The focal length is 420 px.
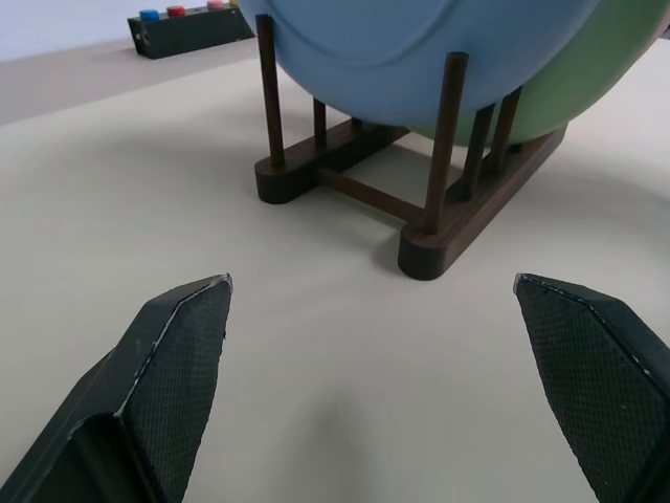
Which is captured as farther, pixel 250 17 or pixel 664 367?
pixel 250 17

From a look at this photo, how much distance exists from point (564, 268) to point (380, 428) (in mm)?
131

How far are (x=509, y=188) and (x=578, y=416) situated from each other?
18.7 cm

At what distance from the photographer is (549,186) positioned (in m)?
0.27

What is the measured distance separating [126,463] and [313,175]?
0.703 feet

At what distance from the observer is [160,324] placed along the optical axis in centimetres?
6.9

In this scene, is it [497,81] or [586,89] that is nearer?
[497,81]

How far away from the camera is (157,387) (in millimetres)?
64

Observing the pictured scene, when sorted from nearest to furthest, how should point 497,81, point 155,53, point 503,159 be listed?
point 497,81
point 503,159
point 155,53

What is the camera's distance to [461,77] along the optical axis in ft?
0.49

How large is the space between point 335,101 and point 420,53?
2.16 inches

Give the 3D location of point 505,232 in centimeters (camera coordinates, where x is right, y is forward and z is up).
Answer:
(9.5, 22.9, 1.2)

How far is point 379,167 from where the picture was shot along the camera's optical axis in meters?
0.29

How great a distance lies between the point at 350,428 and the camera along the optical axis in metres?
0.14

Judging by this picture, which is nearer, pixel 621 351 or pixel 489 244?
pixel 621 351

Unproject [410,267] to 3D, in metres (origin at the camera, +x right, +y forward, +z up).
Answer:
(0.035, 0.194, -0.007)

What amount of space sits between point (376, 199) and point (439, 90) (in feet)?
0.25

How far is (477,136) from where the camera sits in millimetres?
198

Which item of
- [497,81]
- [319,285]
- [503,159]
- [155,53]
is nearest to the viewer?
[497,81]

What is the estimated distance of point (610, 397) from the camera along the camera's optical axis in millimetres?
67

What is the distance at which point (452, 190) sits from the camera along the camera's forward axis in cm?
22.2

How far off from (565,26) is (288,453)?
0.17 m

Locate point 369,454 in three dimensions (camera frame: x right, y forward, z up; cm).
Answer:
(1.1, 12.9, -6.3)
